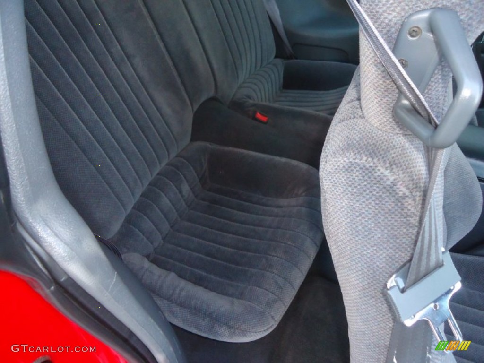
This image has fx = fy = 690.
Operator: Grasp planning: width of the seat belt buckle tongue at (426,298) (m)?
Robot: Around 0.076 m, I'd say.
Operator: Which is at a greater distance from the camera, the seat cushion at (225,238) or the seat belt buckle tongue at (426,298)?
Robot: My answer is the seat cushion.
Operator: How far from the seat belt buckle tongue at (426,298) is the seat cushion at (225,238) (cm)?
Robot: About 51.4 cm, straight-line.
